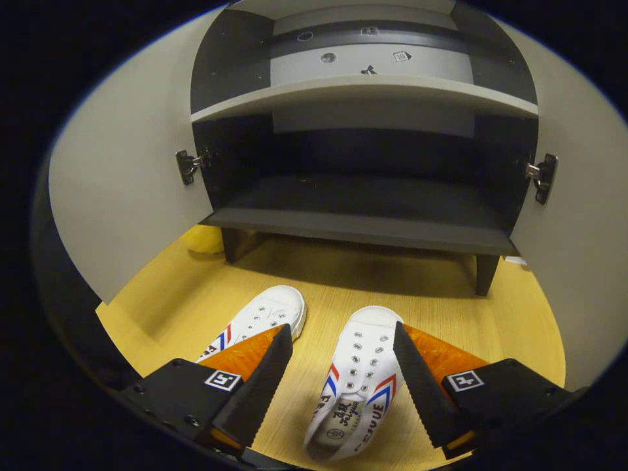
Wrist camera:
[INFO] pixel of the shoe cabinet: (356, 216)
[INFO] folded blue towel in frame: 0
